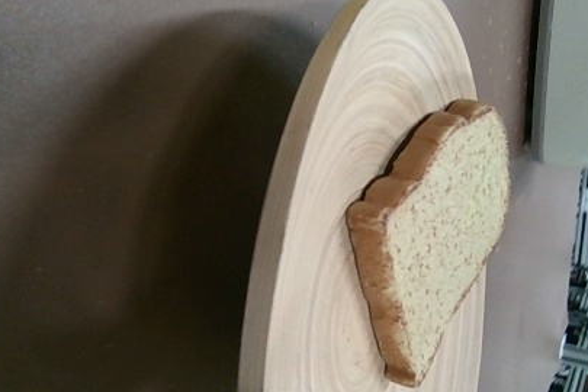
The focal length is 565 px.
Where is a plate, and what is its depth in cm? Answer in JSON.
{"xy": [314, 304], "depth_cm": 23.1}
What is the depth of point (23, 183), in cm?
15.9
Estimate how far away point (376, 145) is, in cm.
25.4
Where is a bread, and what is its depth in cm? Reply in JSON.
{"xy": [430, 231], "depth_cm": 27.7}
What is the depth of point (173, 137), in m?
0.204
